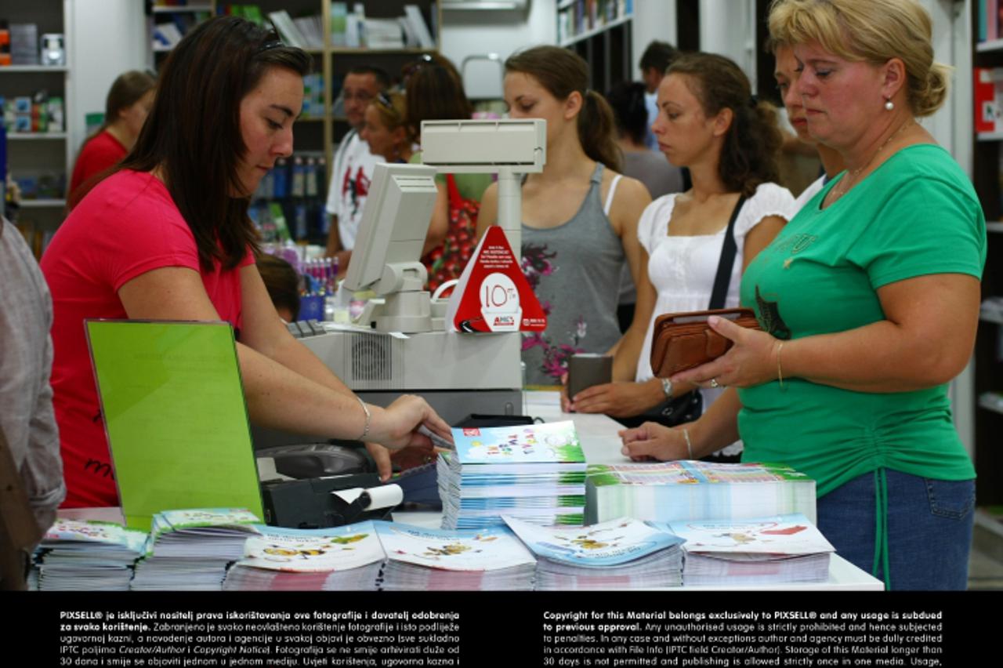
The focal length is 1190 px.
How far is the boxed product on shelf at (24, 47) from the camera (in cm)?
825.8
